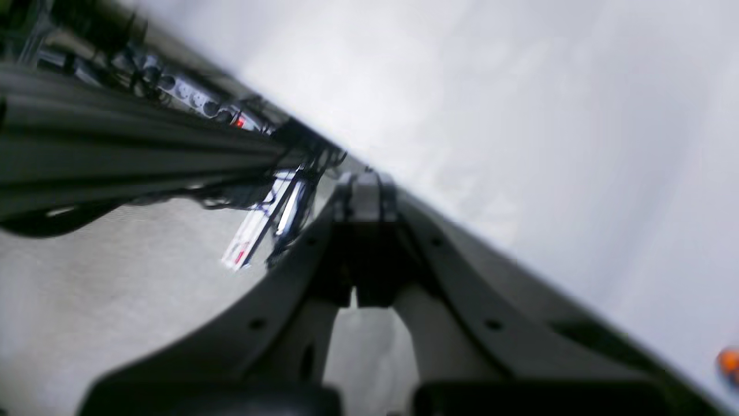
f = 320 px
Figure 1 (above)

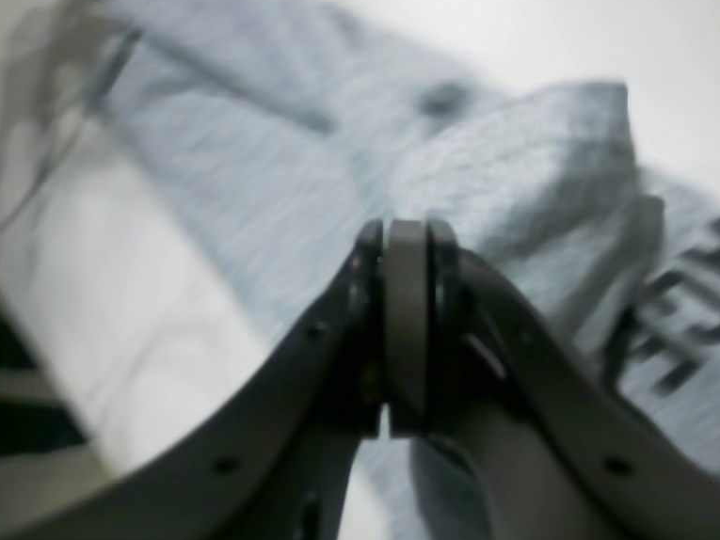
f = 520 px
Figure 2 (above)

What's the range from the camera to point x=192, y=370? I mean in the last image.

29.6 centimetres.

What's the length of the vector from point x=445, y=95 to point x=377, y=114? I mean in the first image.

5.2 centimetres.

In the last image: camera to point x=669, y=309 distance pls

18.6 centimetres.

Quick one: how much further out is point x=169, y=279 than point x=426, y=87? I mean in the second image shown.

5.7 centimetres.

